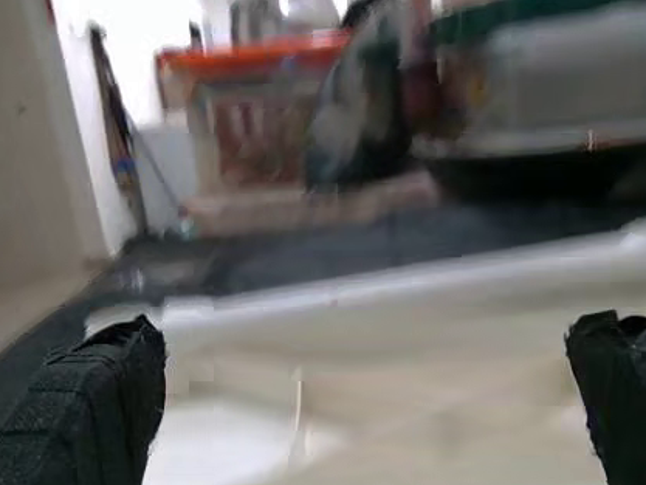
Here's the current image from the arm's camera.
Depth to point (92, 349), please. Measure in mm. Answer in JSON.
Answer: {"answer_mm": 91}
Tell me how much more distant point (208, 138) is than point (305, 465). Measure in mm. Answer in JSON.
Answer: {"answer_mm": 981}
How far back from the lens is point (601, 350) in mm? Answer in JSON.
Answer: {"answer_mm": 94}
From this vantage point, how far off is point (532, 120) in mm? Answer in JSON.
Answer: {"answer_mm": 856}
